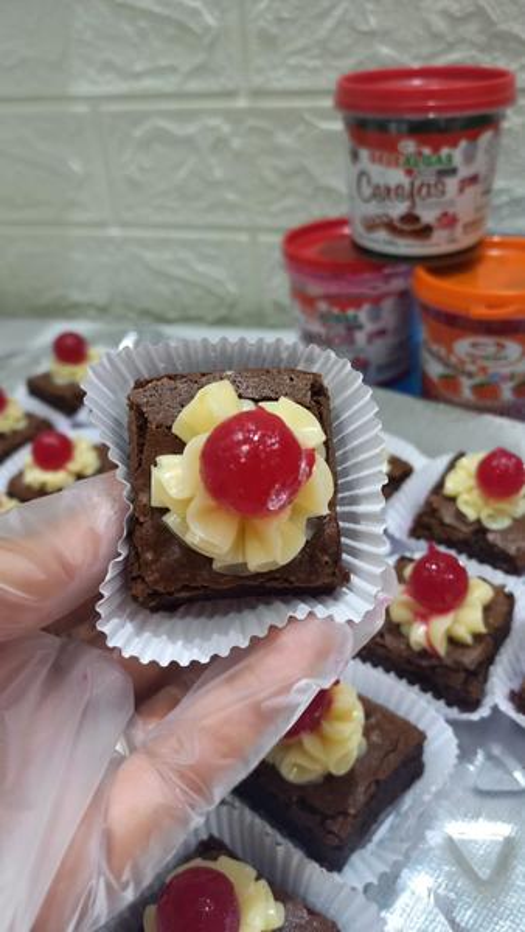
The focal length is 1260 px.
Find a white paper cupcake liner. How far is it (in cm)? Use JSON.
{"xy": [351, 500], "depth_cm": 27.0}
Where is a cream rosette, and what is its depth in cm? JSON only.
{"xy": [225, 522], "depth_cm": 24.7}
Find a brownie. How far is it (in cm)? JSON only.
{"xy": [165, 550], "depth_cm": 25.7}
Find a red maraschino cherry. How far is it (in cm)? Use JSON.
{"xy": [255, 463], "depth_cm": 23.8}
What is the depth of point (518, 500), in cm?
37.5
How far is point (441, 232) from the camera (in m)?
0.38
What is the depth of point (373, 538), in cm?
26.3
